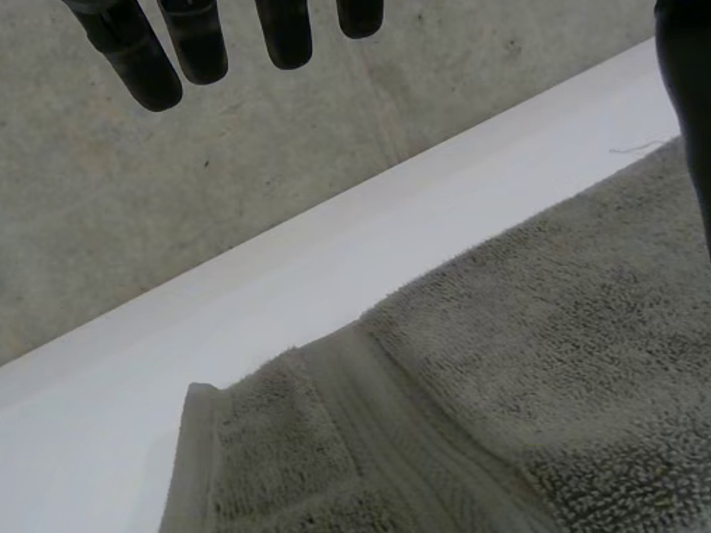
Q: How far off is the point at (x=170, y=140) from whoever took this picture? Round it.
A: The depth is 60 centimetres.
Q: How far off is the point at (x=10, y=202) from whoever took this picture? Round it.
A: The depth is 57 centimetres.
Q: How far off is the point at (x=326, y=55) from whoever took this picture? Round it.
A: The depth is 63 centimetres.
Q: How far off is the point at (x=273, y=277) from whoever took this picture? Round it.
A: The depth is 49 centimetres.
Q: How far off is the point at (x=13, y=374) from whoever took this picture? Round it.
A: The depth is 56 centimetres.
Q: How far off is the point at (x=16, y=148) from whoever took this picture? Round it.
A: The depth is 56 centimetres.
